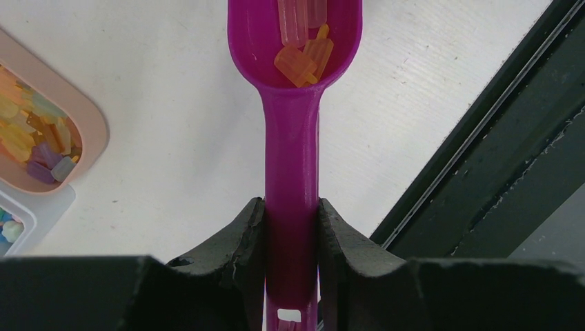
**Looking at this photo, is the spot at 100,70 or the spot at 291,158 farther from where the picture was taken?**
The spot at 100,70

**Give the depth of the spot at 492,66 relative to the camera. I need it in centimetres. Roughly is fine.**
About 27 cm

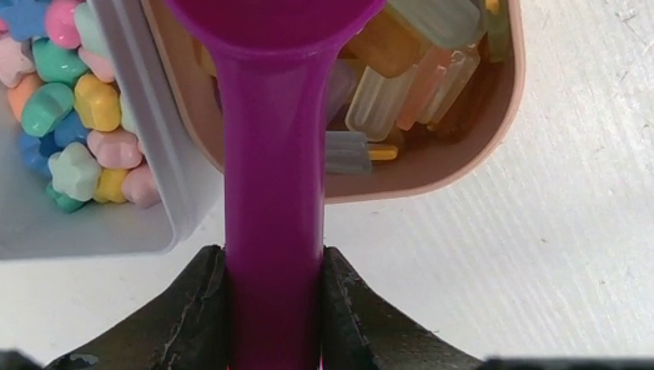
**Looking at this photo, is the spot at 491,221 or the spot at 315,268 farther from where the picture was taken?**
The spot at 491,221

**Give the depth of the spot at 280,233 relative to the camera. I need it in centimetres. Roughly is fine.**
About 12 cm

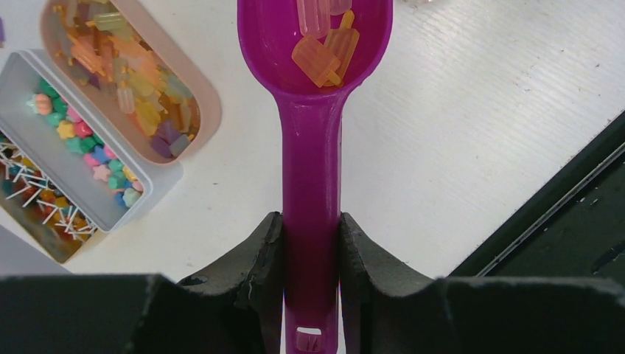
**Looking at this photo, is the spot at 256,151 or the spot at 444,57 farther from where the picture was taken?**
The spot at 256,151

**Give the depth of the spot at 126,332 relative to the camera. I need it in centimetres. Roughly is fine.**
About 3 cm

